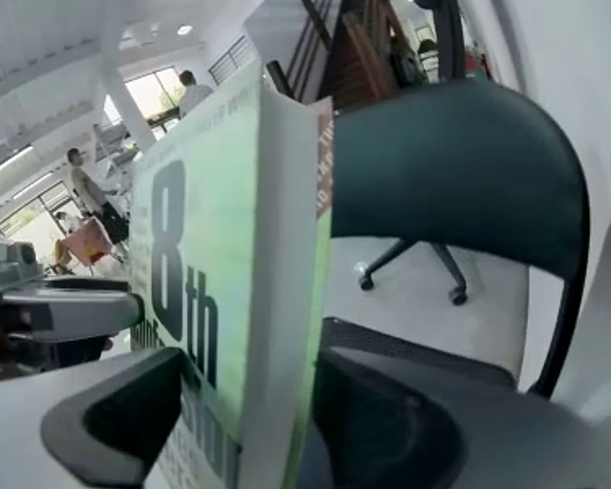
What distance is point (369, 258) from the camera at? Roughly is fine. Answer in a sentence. Its depth is about 131cm.
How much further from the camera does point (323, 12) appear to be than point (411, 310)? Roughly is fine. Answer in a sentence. Point (323, 12) is farther by 303cm.
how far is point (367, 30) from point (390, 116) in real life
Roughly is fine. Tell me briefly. About 335cm, straight-line.
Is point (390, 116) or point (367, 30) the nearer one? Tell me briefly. Closer: point (390, 116)
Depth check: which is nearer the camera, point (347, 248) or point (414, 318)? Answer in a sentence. Point (414, 318) is in front.
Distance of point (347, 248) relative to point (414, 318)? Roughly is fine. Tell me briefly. Somewhere around 61cm.
